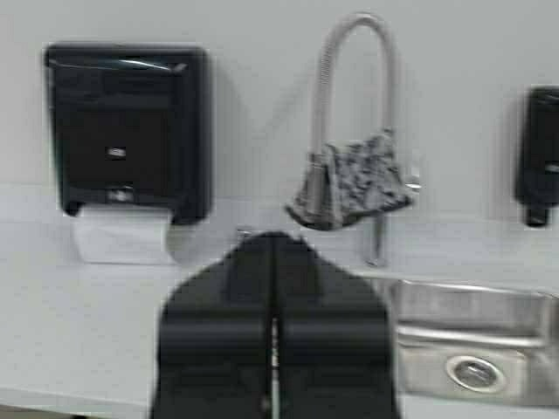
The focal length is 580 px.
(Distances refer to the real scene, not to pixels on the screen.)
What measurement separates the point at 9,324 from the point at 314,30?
765mm

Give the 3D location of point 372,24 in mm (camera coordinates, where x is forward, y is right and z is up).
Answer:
(976, 155, 342)

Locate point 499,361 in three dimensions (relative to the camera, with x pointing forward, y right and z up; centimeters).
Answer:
(111.9, 42.3, -26.4)

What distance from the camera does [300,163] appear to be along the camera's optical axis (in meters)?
1.218

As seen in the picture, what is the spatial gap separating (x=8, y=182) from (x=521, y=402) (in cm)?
116.1

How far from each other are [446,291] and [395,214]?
0.634 feet

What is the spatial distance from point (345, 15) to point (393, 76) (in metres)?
0.161

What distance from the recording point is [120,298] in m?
1.036

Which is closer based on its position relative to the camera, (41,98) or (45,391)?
(45,391)

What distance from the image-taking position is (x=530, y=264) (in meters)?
1.219

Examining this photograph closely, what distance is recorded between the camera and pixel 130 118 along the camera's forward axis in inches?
41.29

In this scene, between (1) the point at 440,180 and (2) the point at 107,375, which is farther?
(1) the point at 440,180

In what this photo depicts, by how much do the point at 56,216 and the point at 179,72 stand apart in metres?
0.514

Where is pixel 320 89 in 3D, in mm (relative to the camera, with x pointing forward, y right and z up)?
(938, 64, 222)

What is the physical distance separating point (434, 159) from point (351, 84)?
22.7 centimetres

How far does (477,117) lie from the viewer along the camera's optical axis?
1135 mm

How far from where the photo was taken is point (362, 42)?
1111 millimetres

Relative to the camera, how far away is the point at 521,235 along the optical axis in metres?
1.206

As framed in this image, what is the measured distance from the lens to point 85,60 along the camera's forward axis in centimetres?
104.6

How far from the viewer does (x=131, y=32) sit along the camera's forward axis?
1166mm

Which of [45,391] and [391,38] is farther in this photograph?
[391,38]
